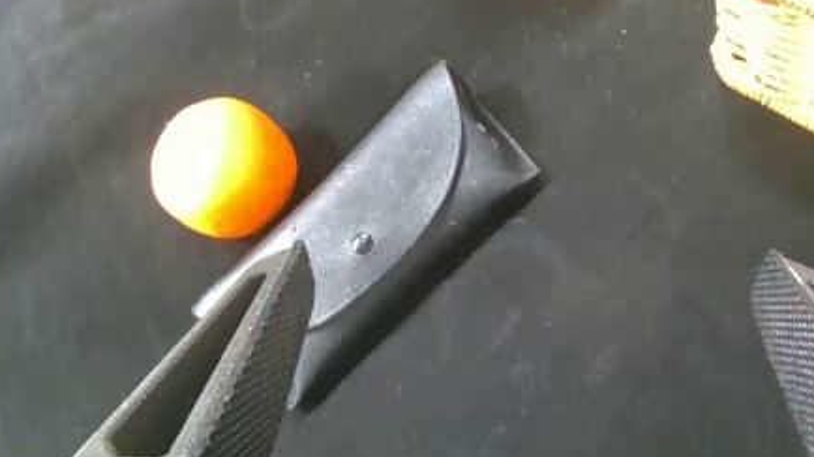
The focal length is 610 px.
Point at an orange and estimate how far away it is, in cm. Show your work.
Pixel: (222, 162)
Edges: (166, 130), (281, 207)
Size in the image = sqrt((281 - 166)**2 + (207 - 130)**2) = 138 px
Physical size ~ 7.3 cm
Distance from the camera = focal length * physical size / size in the image = 610 * 7.3 / 138 = 32.3 cm
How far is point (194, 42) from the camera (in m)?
0.440
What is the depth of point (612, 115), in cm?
28.0
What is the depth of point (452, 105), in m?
0.275
